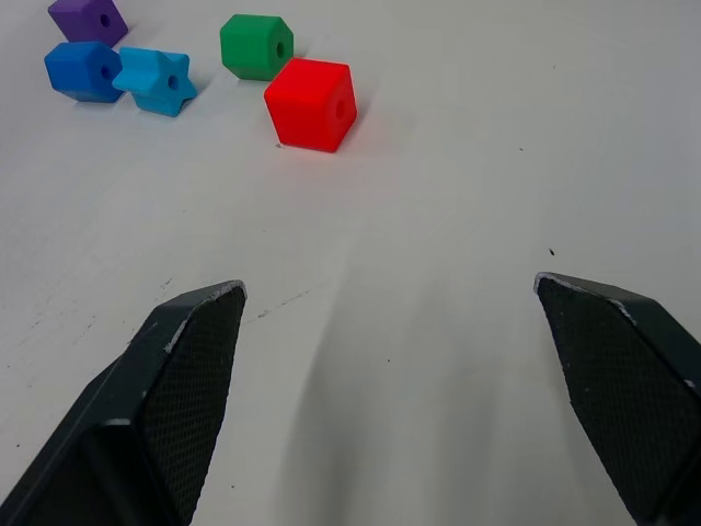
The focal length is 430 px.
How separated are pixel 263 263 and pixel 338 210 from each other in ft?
0.13

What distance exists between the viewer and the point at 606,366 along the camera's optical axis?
2.98 inches

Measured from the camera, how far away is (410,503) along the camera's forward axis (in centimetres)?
11.5

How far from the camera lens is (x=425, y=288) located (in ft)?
0.50

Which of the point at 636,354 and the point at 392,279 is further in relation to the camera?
the point at 392,279

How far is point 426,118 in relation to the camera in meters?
0.21

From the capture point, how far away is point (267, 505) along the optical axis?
11.8 cm

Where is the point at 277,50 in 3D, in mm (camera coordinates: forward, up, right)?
(233, 114, -40)

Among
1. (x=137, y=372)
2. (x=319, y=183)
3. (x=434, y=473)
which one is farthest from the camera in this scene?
(x=319, y=183)

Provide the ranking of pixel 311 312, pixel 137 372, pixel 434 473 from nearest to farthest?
1. pixel 137 372
2. pixel 434 473
3. pixel 311 312

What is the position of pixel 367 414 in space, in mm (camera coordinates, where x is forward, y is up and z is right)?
(130, -47, 5)

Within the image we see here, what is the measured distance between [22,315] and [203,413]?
15.1 centimetres

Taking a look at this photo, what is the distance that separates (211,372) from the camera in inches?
3.10

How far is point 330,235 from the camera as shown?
0.571ft

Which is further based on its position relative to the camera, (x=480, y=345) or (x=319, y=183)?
(x=319, y=183)

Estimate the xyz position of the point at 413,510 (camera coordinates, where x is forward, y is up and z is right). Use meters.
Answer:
(0.113, -0.067, 0.017)

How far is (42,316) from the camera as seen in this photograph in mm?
174

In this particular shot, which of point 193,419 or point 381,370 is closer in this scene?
point 193,419

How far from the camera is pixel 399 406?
130mm

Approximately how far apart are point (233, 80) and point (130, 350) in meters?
0.23

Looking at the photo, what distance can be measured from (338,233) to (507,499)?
10.7cm

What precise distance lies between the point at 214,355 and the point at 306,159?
14.2 cm

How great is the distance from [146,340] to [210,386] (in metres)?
0.02
